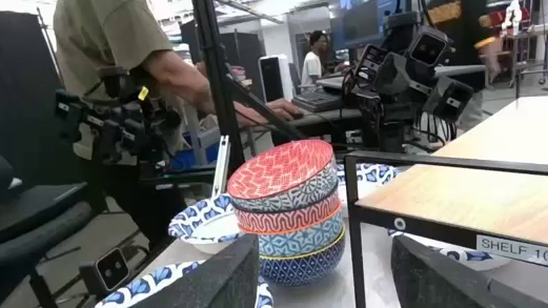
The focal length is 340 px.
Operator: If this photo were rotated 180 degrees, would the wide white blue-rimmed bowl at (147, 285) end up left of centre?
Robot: No.
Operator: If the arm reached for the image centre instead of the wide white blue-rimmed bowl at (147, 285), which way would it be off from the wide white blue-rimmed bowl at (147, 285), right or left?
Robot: Right.
